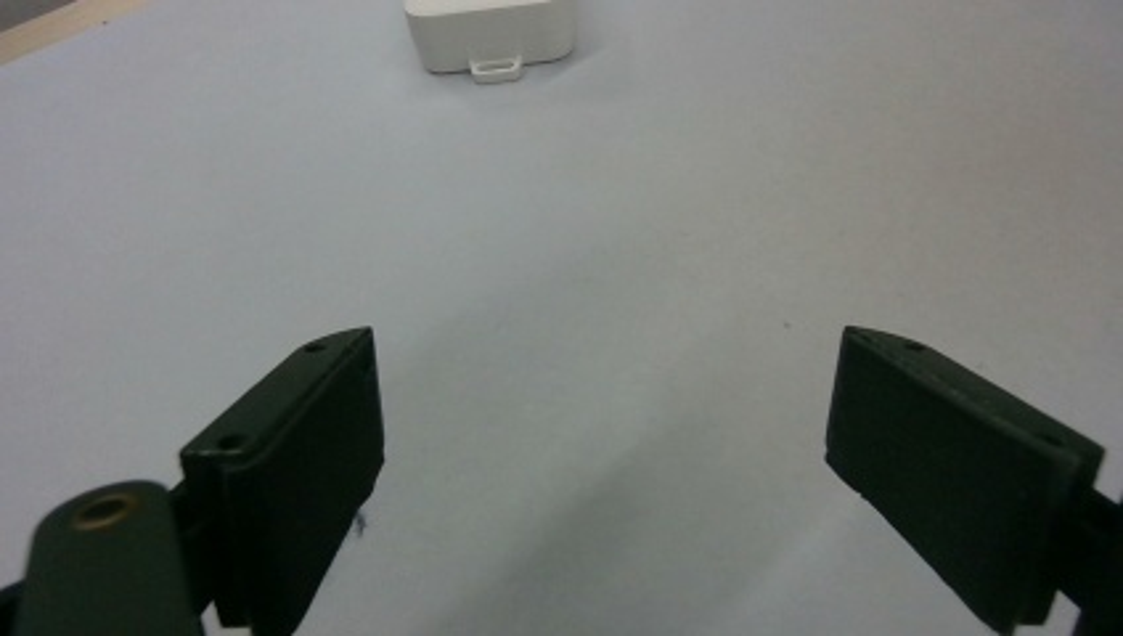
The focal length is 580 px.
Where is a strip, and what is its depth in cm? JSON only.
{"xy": [488, 33], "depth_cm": 24.3}
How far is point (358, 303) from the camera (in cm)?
19.7
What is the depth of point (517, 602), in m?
0.143
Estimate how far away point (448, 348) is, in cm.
18.5
